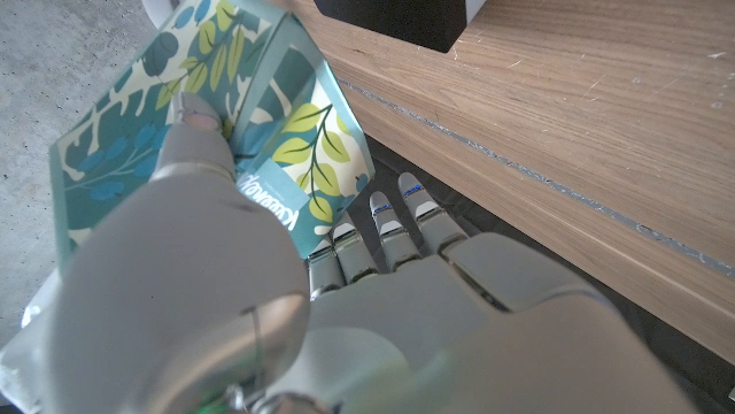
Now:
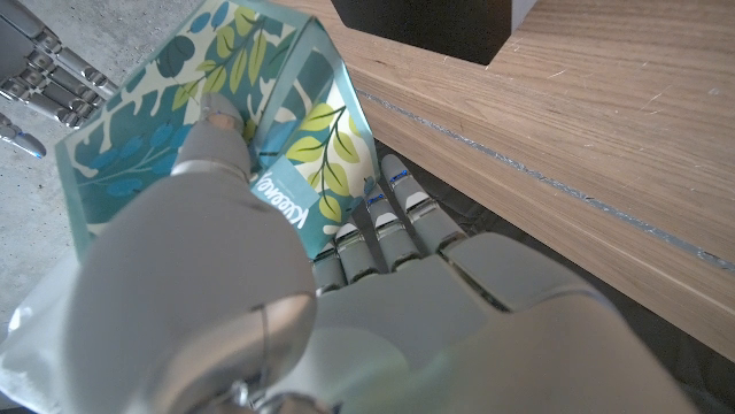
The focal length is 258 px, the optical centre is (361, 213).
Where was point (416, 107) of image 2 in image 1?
[394, 96]
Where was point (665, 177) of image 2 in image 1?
[607, 158]
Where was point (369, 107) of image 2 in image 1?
[350, 97]
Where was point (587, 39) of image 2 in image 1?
[537, 32]
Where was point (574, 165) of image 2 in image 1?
[535, 149]
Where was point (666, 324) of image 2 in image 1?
[619, 296]
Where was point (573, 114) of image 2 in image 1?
[530, 101]
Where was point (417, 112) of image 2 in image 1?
[396, 101]
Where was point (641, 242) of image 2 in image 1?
[593, 219]
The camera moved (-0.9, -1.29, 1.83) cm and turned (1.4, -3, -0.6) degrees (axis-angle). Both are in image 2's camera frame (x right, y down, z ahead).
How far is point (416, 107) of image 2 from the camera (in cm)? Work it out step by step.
Same point in image 1: (394, 96)
Lens distortion: small, but non-square pixels can throw off triangulation
Depth by eye ≈ 46.9 cm
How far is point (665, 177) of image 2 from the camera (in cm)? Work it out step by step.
Same point in image 1: (607, 158)
Lens distortion: small
Without the rotation = (607, 158) rotated by (-1.4, 3, 0.6) degrees = (633, 165)
Shift in x = 633 − 665 = -32 px
Pixels from centre = 633 − 361 = 272 px
Depth = (focal length × move right − pixels from centre × move ahead) / shift = (258 × (-0.9) − 272 × 1.83) / (-32) = (-232.2 − 497.76) / (-32) = -729.96 / (-32) = 22.8 cm
